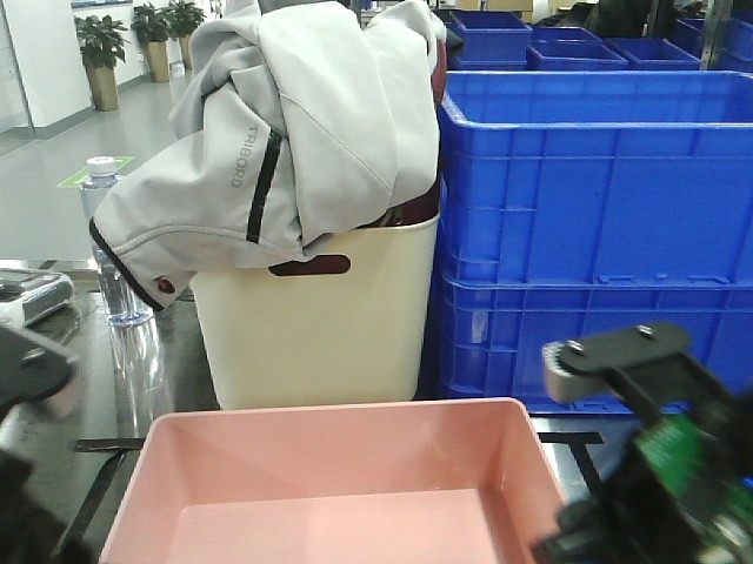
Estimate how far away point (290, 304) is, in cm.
56.4
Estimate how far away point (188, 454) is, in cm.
51.7
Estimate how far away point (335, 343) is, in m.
0.59
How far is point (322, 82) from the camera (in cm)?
43.0
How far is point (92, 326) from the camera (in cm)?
82.2
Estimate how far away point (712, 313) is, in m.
0.59
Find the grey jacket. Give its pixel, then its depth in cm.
(292, 125), 41.0 cm
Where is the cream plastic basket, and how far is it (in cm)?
(360, 334), 58.6 cm
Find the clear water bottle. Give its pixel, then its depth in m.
(133, 336), 0.806 m
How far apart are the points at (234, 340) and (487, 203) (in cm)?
28.1
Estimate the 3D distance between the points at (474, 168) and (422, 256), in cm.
9.7
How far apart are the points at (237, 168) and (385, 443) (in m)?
0.28
